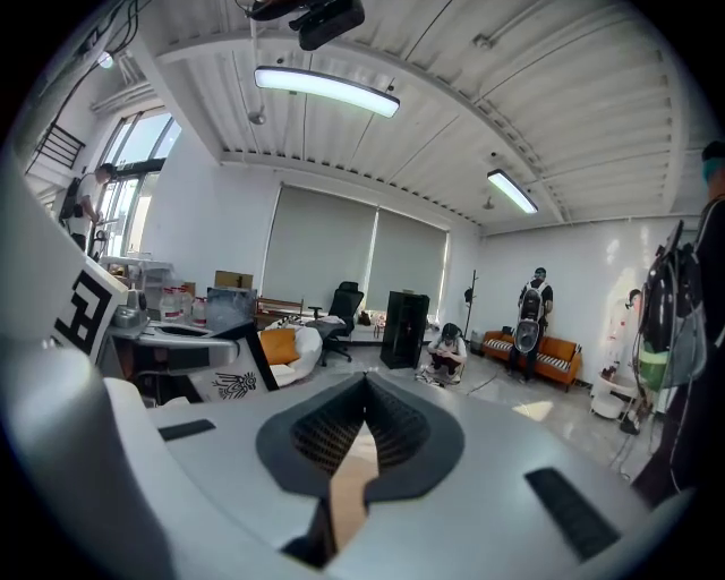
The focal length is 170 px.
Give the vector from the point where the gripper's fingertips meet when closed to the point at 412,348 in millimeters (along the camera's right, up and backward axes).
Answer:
(697, -812, -2284)

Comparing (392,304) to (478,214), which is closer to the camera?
(392,304)

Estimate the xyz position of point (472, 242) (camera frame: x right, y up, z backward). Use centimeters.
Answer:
(264.1, 114.2, -375.5)

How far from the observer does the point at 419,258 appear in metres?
3.50

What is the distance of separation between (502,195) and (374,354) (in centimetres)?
349.6

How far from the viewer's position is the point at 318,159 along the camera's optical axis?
231.2cm

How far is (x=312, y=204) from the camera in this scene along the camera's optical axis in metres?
2.74

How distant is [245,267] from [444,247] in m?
4.00

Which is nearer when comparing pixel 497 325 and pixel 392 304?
pixel 392 304

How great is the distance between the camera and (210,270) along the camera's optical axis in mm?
2180

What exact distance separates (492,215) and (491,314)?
2190mm

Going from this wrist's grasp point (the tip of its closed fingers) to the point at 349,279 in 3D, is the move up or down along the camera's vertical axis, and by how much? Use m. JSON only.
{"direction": "up", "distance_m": 0.234}

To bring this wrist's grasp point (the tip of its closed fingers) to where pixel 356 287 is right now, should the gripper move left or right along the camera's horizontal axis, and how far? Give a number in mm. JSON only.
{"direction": "left", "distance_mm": 144}

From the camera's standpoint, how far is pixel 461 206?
10.098 feet

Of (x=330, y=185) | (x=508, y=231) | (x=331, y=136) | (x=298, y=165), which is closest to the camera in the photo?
(x=331, y=136)

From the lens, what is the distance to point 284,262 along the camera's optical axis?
8.772ft

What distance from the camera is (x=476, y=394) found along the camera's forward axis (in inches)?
66.05

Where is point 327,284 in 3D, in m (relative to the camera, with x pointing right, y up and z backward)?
(-0.658, 0.076, -2.943)

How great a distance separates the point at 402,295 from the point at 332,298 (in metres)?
1.31

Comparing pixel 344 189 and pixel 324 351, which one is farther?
pixel 344 189

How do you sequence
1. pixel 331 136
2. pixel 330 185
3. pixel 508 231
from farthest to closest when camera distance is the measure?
pixel 508 231
pixel 330 185
pixel 331 136

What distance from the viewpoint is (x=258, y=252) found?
2.45 metres

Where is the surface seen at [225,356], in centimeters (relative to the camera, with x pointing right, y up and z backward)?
(-14.4, -6.9, -14.1)

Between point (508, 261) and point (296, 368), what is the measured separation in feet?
14.35

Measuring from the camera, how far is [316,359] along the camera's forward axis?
176.7 cm

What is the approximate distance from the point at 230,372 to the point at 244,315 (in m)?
2.24

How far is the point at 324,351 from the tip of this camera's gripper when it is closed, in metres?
2.55
